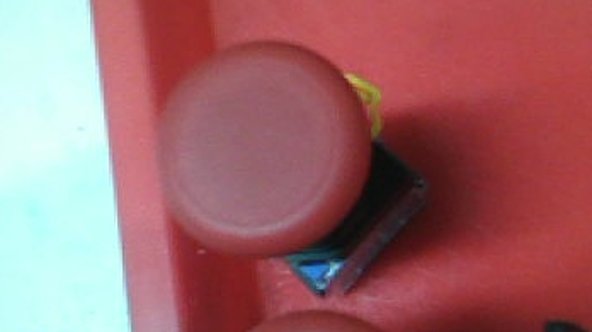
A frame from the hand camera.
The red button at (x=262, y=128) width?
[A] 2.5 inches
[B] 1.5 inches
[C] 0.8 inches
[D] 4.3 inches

B

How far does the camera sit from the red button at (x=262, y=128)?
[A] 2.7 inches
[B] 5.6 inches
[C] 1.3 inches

B

